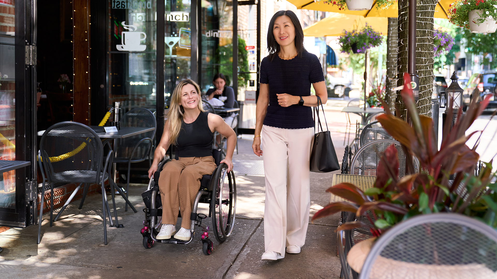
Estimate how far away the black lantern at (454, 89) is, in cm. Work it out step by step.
Endpoints: (455, 71), (453, 112)
True size ~ 39.7 cm
Apparent size = sqrt((455 - 453)**2 + (112 - 71)**2) = 41 px
Focal length ~ 450 px
Distance from the camera = focal length * true size / apparent size = 450 * 39.7 / 41 = 435.7 cm
